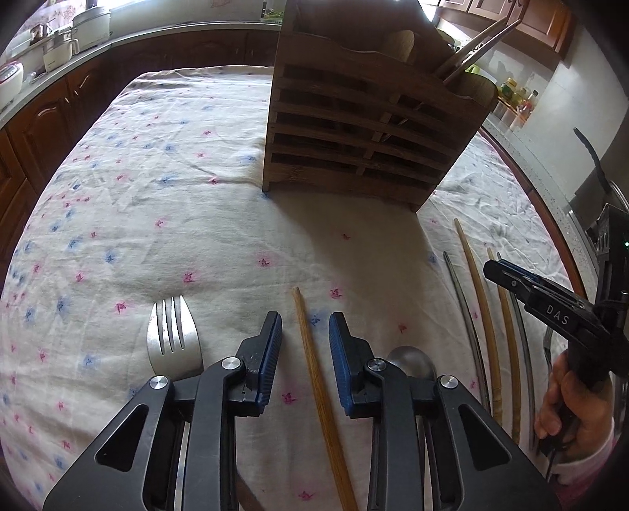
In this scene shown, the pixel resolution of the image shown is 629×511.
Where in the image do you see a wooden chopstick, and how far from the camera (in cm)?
(319, 393), 11.0 cm

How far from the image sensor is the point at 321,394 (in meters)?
0.109

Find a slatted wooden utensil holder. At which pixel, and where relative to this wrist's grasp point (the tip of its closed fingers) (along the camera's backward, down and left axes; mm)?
(362, 130), offset (-5, -116, -38)

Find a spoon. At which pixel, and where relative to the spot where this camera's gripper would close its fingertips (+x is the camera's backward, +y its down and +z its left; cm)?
(413, 364), offset (0.3, 3.0, -6.8)

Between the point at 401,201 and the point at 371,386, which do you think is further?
the point at 401,201

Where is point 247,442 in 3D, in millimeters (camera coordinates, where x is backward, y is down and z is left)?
(-90, 89, 27)

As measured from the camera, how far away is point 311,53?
9.1 cm

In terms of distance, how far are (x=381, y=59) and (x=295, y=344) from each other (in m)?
0.162

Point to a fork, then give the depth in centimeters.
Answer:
(173,342), 10.1 centimeters

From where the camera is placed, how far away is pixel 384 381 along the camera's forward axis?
0.221ft

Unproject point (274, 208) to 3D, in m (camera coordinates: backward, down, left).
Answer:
(-0.167, -0.034, 0.019)

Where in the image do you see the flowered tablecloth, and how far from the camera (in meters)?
(157, 197), 0.152 meters

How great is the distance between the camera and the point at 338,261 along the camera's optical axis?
0.155m

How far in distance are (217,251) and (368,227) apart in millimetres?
109

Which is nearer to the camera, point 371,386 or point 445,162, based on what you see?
point 371,386

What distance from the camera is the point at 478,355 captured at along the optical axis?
0.453 ft

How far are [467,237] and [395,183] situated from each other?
0.345 feet

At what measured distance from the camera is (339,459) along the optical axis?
0.302ft

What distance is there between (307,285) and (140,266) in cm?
10.3

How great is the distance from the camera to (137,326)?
10.6 centimetres

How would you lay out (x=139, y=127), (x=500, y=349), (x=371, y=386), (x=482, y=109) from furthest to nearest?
(x=139, y=127), (x=500, y=349), (x=482, y=109), (x=371, y=386)

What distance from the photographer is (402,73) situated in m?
0.098
